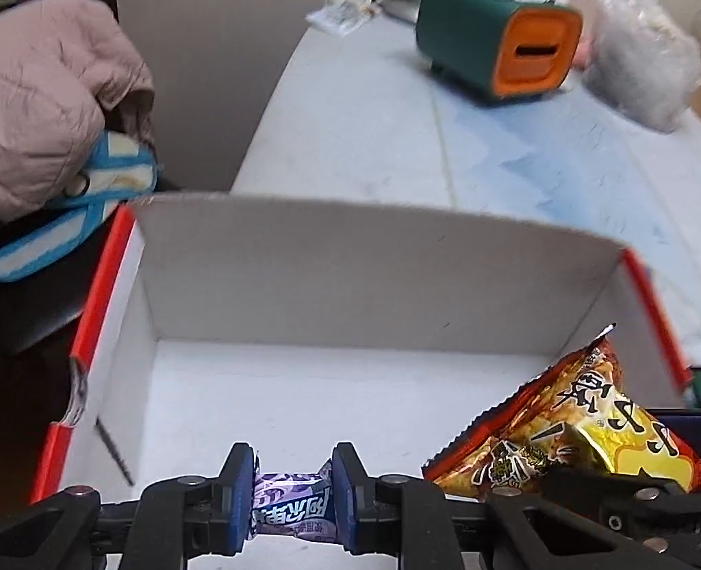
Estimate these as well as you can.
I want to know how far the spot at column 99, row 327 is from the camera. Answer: 184 mm
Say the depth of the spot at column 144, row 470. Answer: 243 mm
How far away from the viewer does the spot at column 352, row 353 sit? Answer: 316 mm
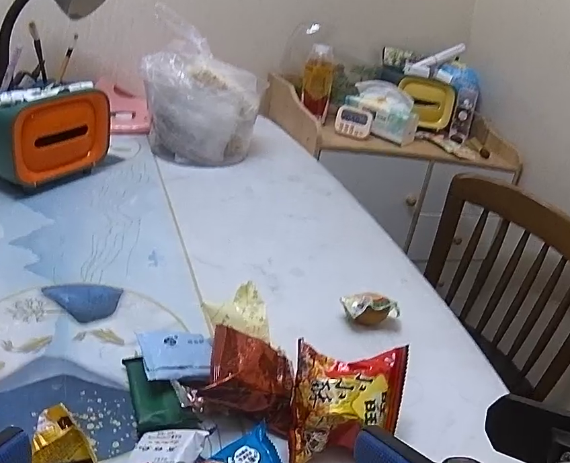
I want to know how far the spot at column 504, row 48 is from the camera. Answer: 1244 mm
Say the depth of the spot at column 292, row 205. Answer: 793 mm
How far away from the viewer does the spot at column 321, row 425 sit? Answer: 355 mm
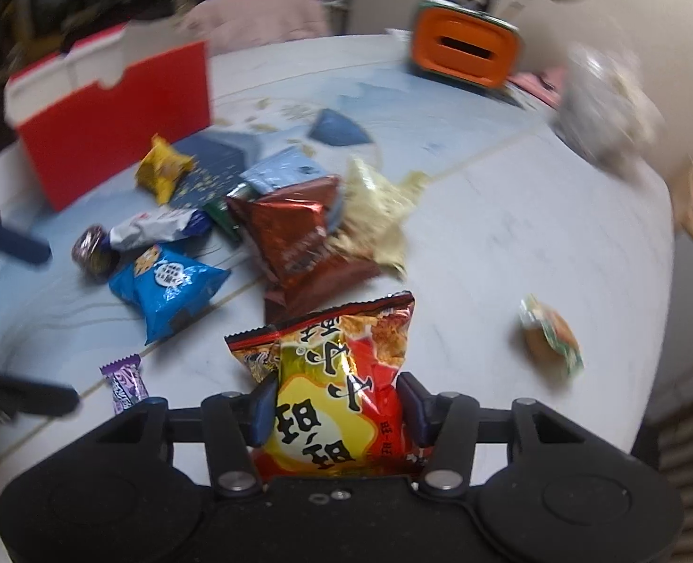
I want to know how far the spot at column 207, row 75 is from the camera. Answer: 304 mm
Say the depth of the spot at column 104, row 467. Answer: 49 mm
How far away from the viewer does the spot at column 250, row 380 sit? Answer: 199 mm
